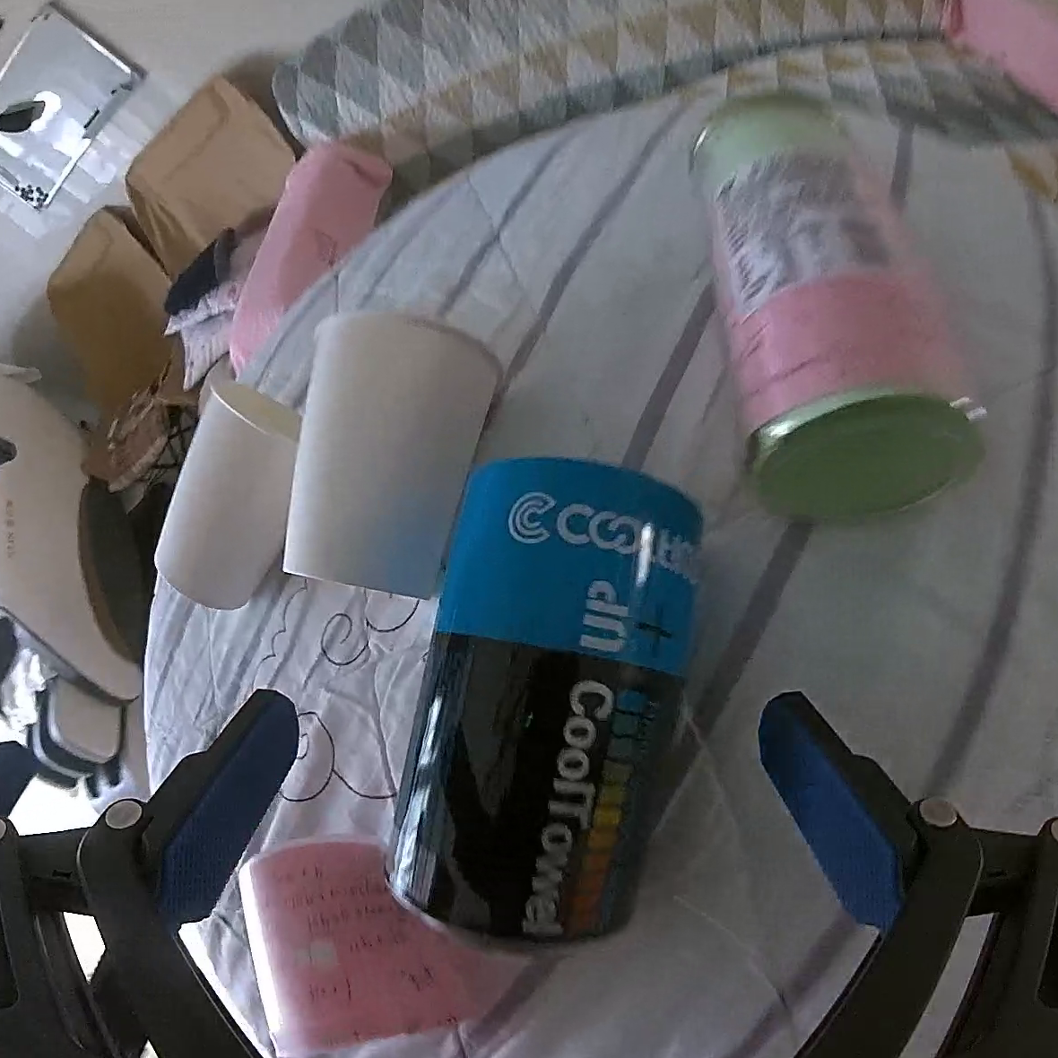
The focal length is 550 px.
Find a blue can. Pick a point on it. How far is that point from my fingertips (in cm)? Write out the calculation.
Where the fingertips would meet: at (529, 694), depth ≈ 12.9 cm
Blue can: at (562, 640), depth ≈ 10.9 cm
Ahead = object depth - fingertip depth = 10.9 - 12.9 = -2.0 cm
Right of the fingertips ≈ 0.6 cm
Down from the fingertips ≈ -1.7 cm
Straight-line distance = √(ahead² + right² + down²) = √((-2.0)² + 0.6² + (-1.7)²) = 2.7 cm
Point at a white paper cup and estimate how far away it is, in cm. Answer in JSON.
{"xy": [403, 389], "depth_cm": 16.3}
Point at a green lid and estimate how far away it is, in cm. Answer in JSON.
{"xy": [856, 455], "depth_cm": 10.6}
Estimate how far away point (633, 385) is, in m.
0.187
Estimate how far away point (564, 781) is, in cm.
10.2
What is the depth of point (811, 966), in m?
0.100
